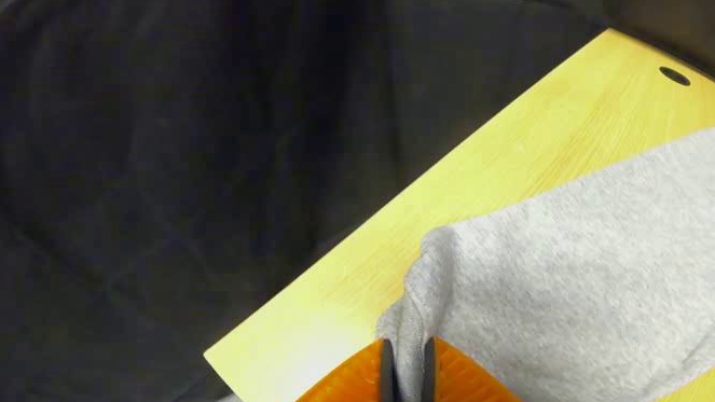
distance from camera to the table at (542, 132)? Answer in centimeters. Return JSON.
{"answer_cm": 24.4}
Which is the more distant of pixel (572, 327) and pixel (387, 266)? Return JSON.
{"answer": "pixel (387, 266)"}
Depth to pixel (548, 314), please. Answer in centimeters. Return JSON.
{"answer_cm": 14.2}
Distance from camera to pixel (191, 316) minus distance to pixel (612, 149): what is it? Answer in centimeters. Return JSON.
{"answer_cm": 30.8}
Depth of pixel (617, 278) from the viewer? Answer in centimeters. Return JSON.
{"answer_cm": 14.4}
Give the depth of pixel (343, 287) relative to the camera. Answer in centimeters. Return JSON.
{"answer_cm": 18.3}
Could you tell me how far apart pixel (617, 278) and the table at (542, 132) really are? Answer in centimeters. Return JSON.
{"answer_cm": 15.1}
